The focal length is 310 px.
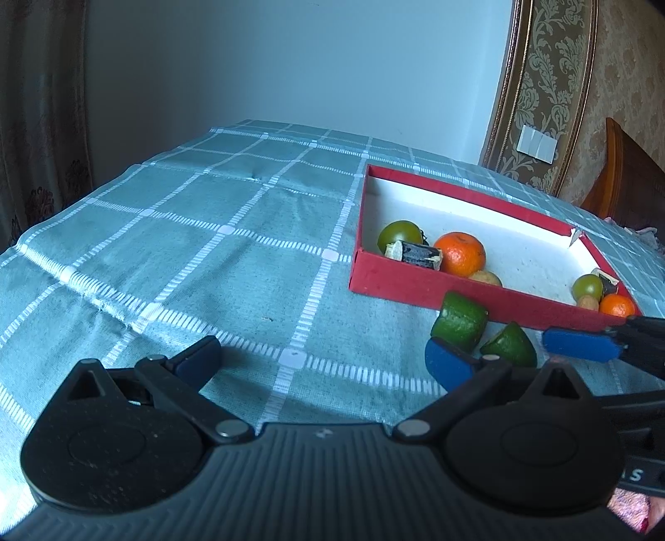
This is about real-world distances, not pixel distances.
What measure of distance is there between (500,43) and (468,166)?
467 millimetres

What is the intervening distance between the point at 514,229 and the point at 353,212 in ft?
0.704

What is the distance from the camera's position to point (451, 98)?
0.760 metres

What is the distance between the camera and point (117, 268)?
0.188 metres

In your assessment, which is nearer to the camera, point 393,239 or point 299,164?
point 393,239

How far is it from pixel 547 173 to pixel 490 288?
97.7cm

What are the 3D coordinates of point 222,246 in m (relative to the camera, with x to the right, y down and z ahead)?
(-0.078, -0.013, 0.230)

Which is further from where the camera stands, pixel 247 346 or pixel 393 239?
pixel 393 239

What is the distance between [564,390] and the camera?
71 millimetres

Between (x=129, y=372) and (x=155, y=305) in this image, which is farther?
(x=155, y=305)

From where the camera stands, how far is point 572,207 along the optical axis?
573 millimetres

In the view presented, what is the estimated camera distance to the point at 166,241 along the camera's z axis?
0.738 ft

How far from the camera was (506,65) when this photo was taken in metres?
0.620

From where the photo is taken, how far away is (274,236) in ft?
0.835

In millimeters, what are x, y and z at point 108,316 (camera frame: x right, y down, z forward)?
(-131, 32, 154)

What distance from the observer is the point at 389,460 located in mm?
51

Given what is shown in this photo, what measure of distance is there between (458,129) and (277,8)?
62.9 centimetres
